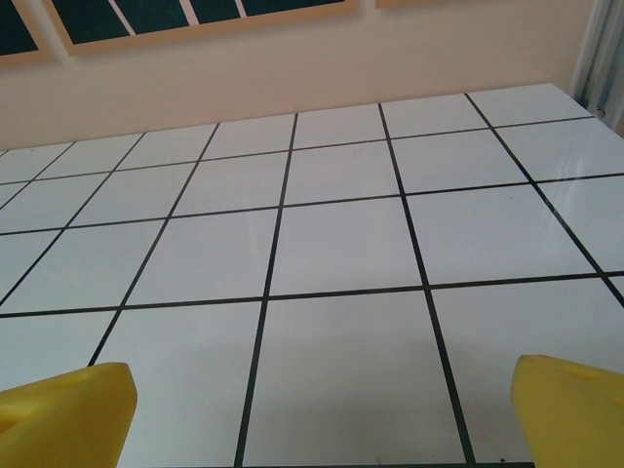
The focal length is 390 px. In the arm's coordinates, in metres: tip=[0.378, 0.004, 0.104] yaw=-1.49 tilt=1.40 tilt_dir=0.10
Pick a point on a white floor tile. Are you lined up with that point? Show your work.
White floor tile: at (570, 321)
Spot straight below the gripper: below the picture
Offset right in the picture ≈ 0.124 m
Offset up in the picture ≈ 0.081 m
Picture right, in the arm's axes = (cos(yaw), sin(yaw)) = (cos(-1.49), sin(-1.49)) = (0.081, -0.997)
Picture up, in the arm's axes = (-sin(yaw), cos(yaw)) = (0.997, 0.081)
Move = offset right × picture right + offset up × picture up = 0.124 × (0.081, -0.997) + 0.081 × (0.997, 0.081) = (0.091, -0.117) m
New position = tip + move = (0.378, 0.004) + (0.091, -0.117) = (0.469, -0.113) m
Distance to move = √(0.091² + (-0.117)²) = 0.148 m
Lined up (within 0.02 m)? 0.148 ≥ 0.02, so no
